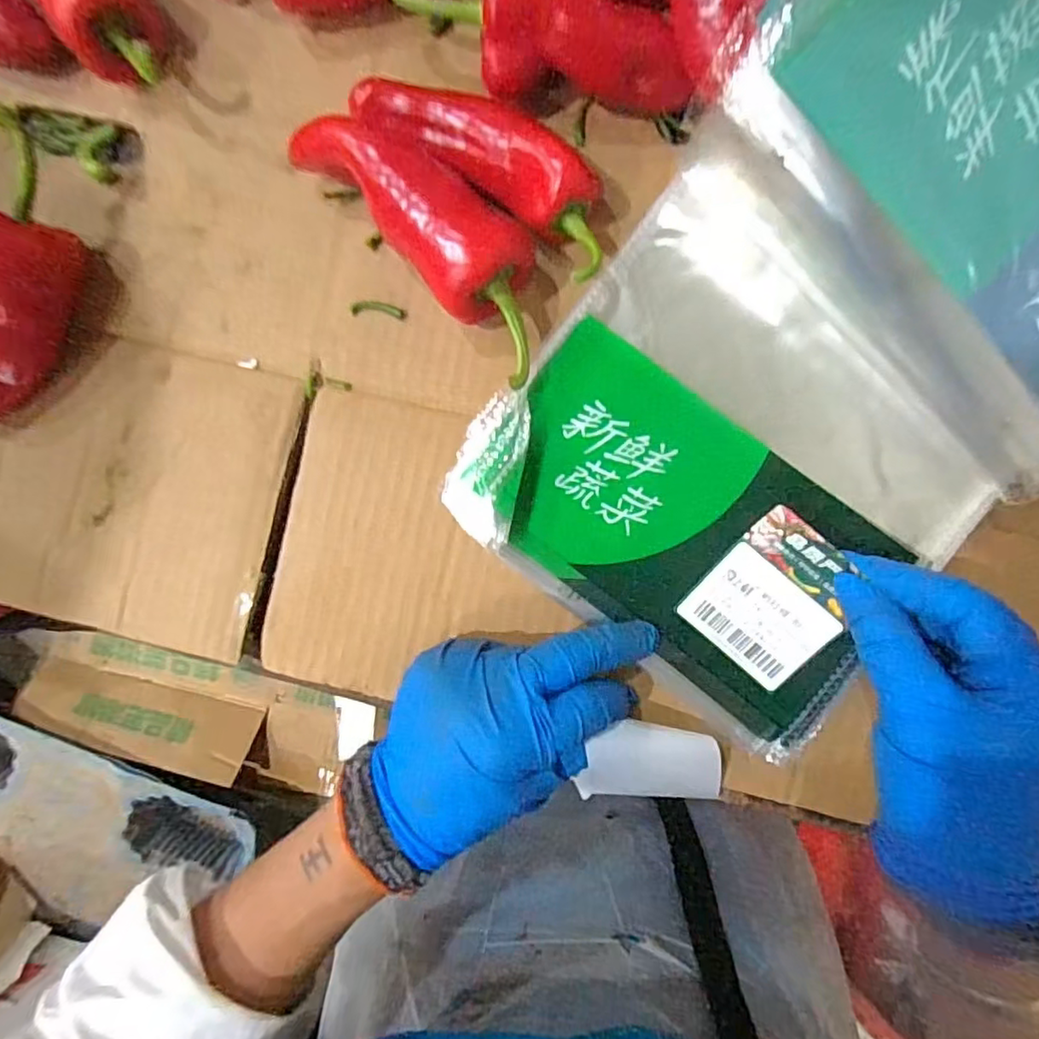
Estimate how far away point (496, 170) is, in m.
0.259
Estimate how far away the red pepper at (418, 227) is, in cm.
27.3
